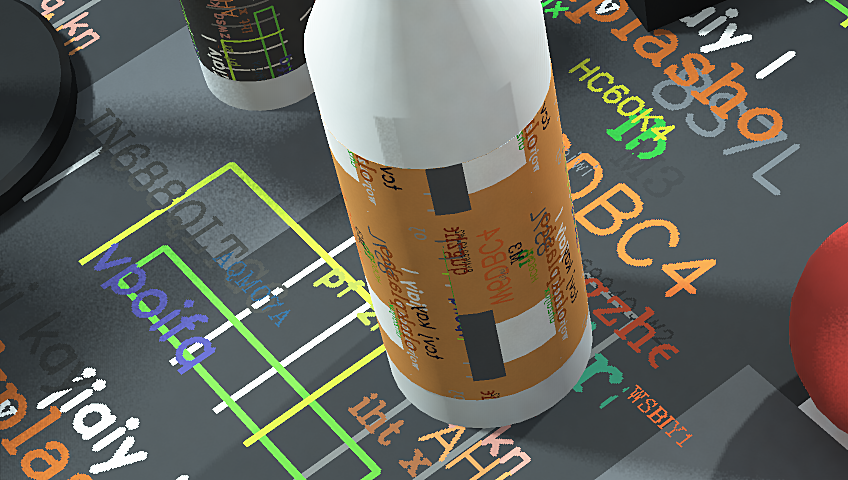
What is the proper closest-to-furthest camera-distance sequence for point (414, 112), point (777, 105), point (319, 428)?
point (414, 112), point (319, 428), point (777, 105)

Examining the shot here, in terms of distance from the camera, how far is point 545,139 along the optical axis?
0.61 m

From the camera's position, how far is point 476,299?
0.63m

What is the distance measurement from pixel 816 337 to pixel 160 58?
290mm

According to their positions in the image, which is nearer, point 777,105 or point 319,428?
point 319,428

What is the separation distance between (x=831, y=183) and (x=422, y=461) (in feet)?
0.54

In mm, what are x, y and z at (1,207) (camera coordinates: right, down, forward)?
(-145, -11, 762)

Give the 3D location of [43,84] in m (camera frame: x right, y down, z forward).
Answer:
(-0.134, -0.055, 0.785)

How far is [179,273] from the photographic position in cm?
73.9

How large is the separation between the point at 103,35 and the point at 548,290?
24.8 centimetres

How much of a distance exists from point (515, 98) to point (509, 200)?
0.04 meters

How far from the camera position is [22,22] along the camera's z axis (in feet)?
2.65

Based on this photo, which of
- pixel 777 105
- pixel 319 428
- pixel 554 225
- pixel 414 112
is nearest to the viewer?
pixel 414 112

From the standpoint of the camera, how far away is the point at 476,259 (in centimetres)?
61.8

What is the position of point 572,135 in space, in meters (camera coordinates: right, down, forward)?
(0.050, -0.035, 0.751)

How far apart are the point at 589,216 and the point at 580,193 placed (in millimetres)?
11

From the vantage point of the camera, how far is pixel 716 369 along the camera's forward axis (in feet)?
2.23

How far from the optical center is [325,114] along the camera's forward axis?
0.60 m

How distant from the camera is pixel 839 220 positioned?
711mm

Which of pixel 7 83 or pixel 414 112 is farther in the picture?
pixel 7 83

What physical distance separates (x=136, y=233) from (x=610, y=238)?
16.1 centimetres

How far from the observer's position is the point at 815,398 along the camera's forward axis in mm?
633

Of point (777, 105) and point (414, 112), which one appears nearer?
point (414, 112)
